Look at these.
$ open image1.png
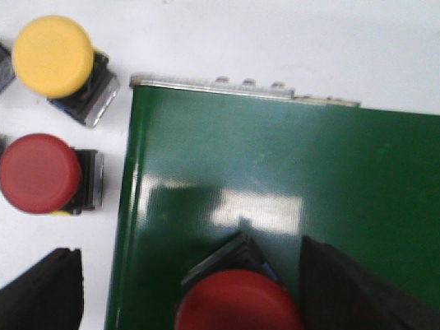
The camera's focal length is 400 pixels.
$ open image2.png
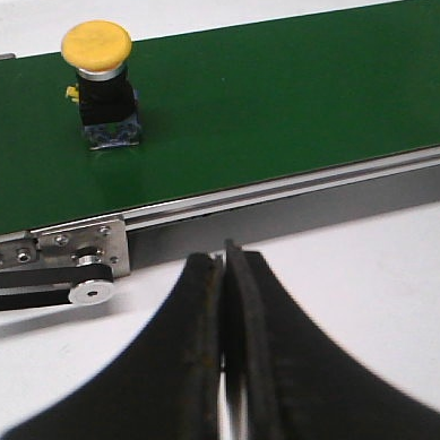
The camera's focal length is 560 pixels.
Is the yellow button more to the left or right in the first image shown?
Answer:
left
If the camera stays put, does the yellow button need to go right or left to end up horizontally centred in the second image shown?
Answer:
right
